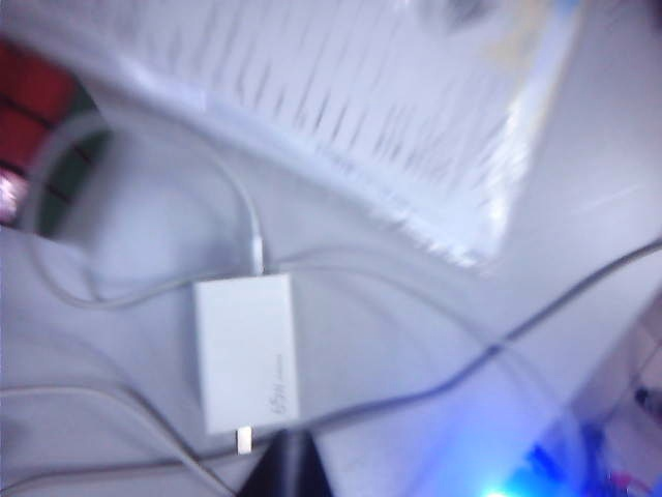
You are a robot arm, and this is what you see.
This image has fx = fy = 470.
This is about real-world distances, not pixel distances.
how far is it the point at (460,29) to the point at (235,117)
0.129 metres
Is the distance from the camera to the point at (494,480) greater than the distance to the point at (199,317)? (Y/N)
Y
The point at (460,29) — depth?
0.251 metres
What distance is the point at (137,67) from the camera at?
0.215 metres
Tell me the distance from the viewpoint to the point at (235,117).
0.228 metres
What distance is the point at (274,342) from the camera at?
0.214 metres
